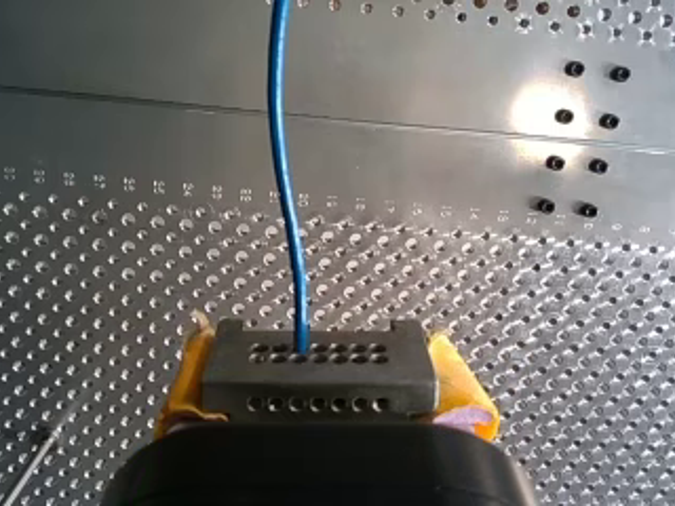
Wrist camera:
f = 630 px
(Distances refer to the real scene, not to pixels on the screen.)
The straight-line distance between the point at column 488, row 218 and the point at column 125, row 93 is 26 centimetres.
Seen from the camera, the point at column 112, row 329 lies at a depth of 46 centimetres.
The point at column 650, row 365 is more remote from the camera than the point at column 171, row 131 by 7 centimetres.
